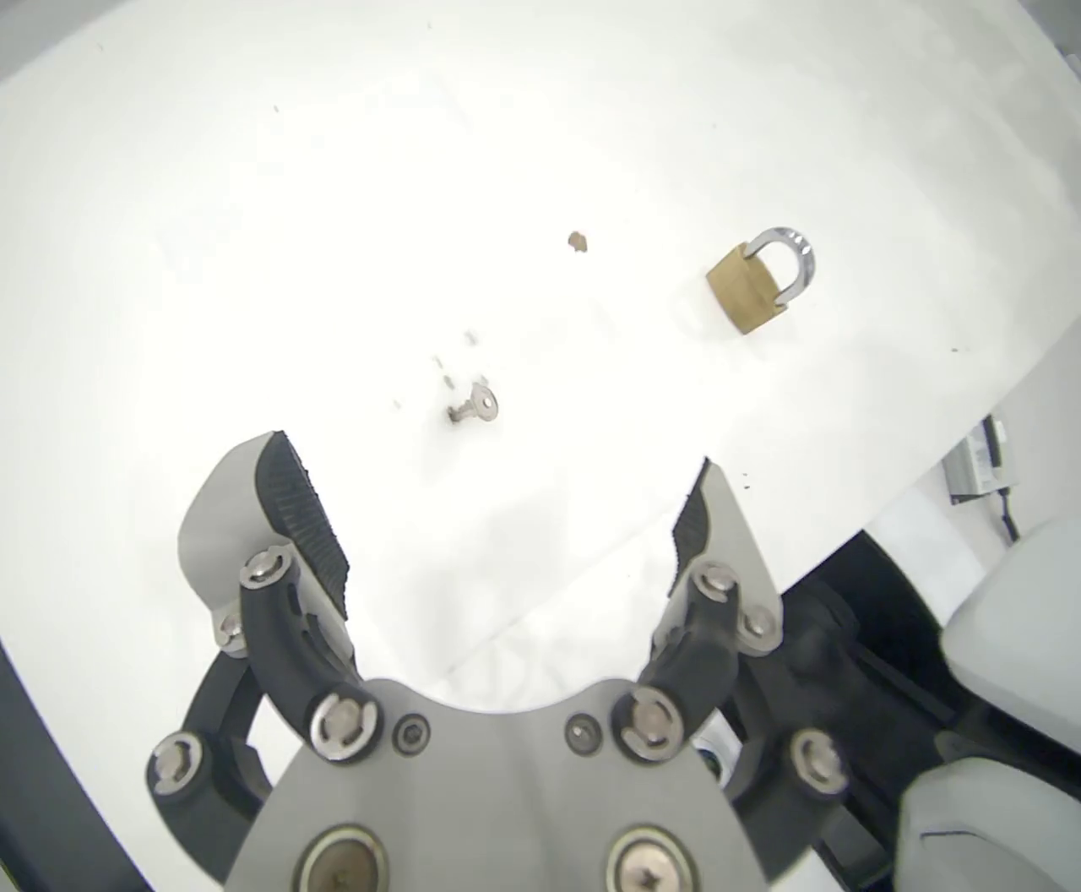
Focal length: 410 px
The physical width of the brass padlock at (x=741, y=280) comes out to 1.6 inches.
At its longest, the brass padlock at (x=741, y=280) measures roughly 2.3 inches.
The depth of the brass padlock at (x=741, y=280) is 8.8 inches.
